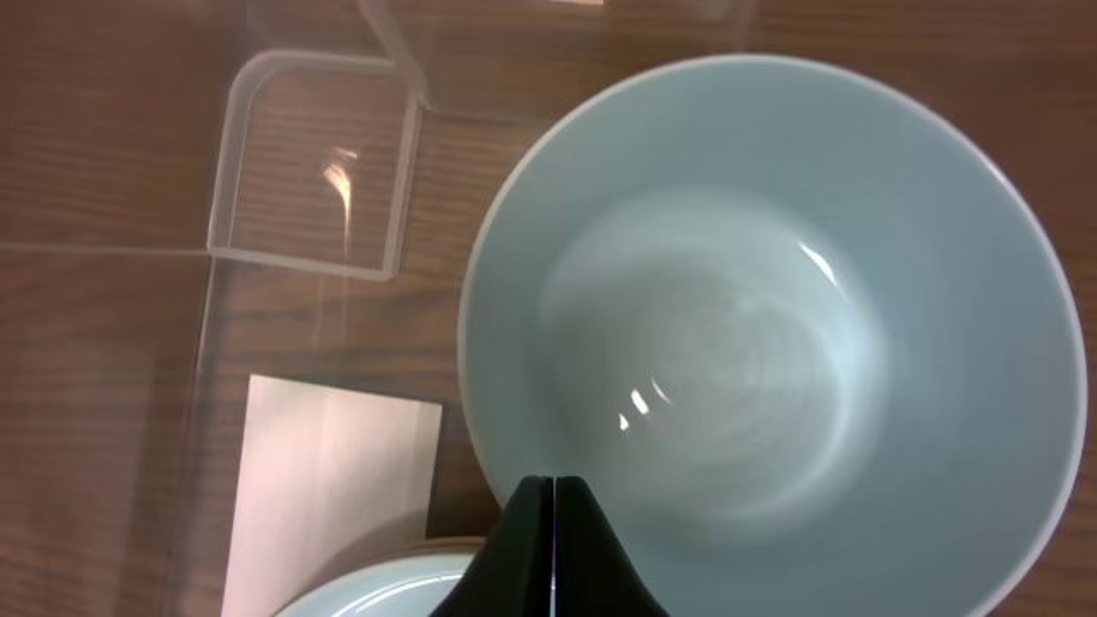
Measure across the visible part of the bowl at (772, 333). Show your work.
True size ≈ 12.6 cm
Opposite edges: (460, 335), (1080, 335)
Size in the image = 1080 − 460 = 620 px
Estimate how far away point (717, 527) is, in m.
0.158
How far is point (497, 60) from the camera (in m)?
0.196
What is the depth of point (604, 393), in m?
0.168
